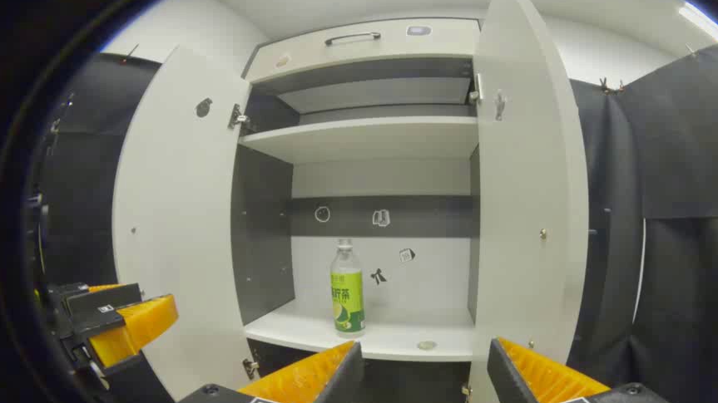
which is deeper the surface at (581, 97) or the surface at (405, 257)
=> the surface at (581, 97)
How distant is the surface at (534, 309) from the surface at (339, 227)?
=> 54.8 cm
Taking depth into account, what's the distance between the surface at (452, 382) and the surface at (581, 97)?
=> 132.1 cm
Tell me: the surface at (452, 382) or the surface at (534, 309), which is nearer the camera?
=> the surface at (534, 309)
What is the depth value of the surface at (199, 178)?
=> 41.9 cm
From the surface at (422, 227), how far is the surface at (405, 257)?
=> 9.0 cm
